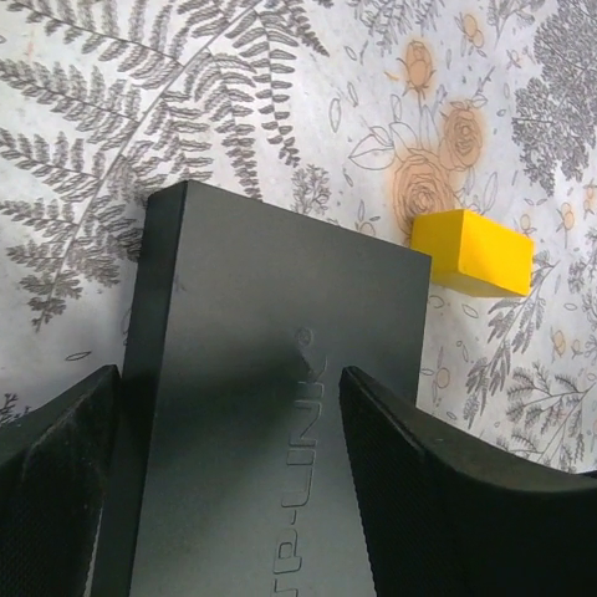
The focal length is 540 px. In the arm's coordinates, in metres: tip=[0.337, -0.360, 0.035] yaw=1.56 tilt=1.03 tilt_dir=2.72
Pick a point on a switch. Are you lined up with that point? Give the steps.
Switch: pixel (270, 323)
Where the gripper would land if it went straight down: (232, 371)
Offset right in the image ~ 0.006 m
Offset up in the image ~ 0.013 m
Image right, in the arm's axes = (cos(yaw), sin(yaw)) = (cos(1.56), sin(1.56)) = (0.011, 1.000)
Image up, in the arm's axes = (-sin(yaw), cos(yaw)) = (-1.000, 0.011)
Move = offset right * image right + offset up * image up = 0.006 * (0.011, 1.000) + 0.013 * (-1.000, 0.011) = (-0.013, 0.006) m
Goal = tip + move = (0.337, -0.360) + (-0.013, 0.006) = (0.324, -0.354) m
Distance to move = sqrt((-0.013)**2 + 0.006**2) = 0.014 m
Lined up (within 0.02 m)? 0.014 < 0.02, so yes
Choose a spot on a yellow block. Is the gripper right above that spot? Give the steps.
Yellow block: pixel (473, 249)
Where the gripper would land if it went straight down: (232, 371)
Offset right in the image ~ 0.106 m
Offset up in the image ~ 0.042 m
Image right, in the arm's axes = (cos(yaw), sin(yaw)) = (cos(1.56), sin(1.56)) = (0.011, 1.000)
Image up, in the arm's axes = (-sin(yaw), cos(yaw)) = (-1.000, 0.011)
Move = offset right * image right + offset up * image up = 0.106 * (0.011, 1.000) + 0.042 * (-1.000, 0.011) = (-0.041, 0.106) m
Goal = tip + move = (0.337, -0.360) + (-0.041, 0.106) = (0.296, -0.254) m
Distance to move = sqrt((-0.041)**2 + 0.106**2) = 0.114 m
Lined up (within 0.02 m)? 0.114 >= 0.02, so no
